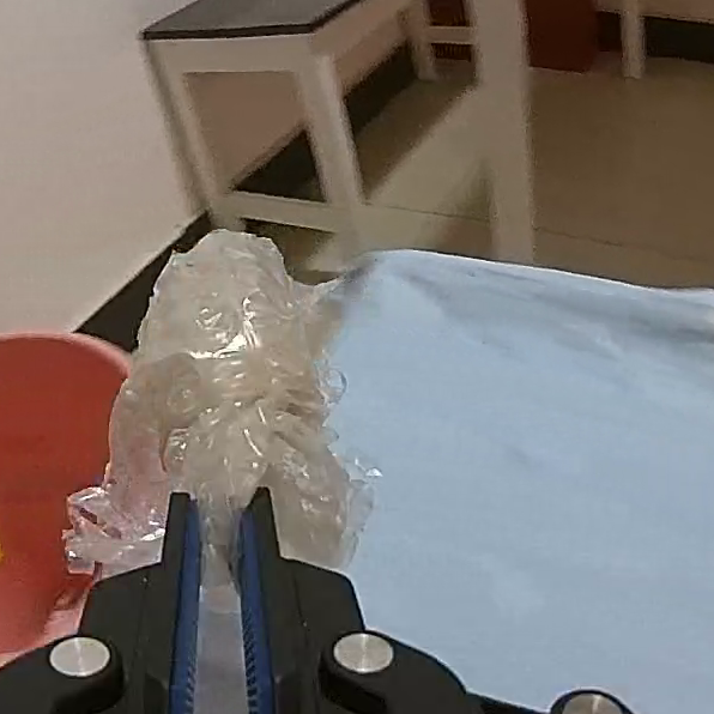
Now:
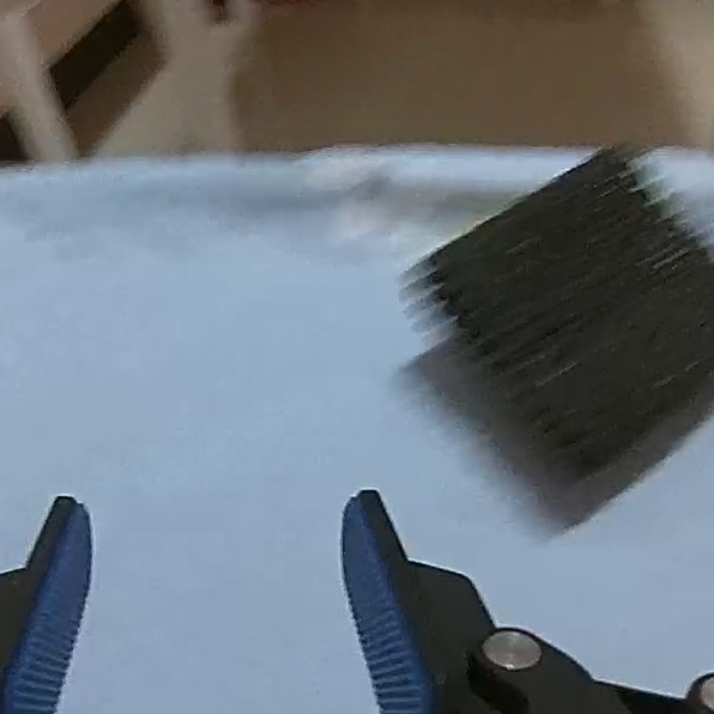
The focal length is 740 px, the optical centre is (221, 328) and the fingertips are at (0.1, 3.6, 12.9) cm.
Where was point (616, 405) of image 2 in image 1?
out of view
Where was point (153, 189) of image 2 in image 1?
[559, 298]
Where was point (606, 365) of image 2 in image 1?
out of view
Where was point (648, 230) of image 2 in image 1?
out of view
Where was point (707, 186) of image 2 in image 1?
out of view
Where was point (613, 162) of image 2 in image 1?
out of view
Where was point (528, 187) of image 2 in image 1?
out of view
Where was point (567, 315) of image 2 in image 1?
out of view
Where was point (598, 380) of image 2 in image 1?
out of view
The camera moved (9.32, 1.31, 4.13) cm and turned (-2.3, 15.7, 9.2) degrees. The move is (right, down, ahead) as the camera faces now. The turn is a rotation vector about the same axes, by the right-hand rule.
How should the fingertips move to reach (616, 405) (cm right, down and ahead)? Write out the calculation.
Match in image 1: out of view, so can't triangulate
Depth by eye: about 17.4 cm
Right of the camera: about 10.4 cm
Down from the camera: about 2.0 cm
Offset = (right, down, depth) - fingertips = (10.4, 2.0, 17.4) - (0.1, 3.6, 12.9) = (10.3, -1.6, 4.5) cm
Is that point where the fingertips would close? no
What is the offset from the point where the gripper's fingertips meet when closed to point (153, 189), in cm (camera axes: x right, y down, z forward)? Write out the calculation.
Match in image 1: (559, 298)
Lens distortion: too large to triangulate
Depth by eye: about 30.4 cm
Right of the camera = (x - centre x) * depth / focal length = (153 - 221) * 30.4 / 740 = -2.8 cm
Down from the camera = (y - centre y) * depth / focal length = (189 - 328) * 30.4 / 740 = -5.7 cm
Offset = (right, down, depth) - fingertips = (-2.8, -5.7, 30.4) - (0.1, 3.6, 12.9) = (-2.9, -9.3, 17.5) cm
Is that point where the fingertips would close? no
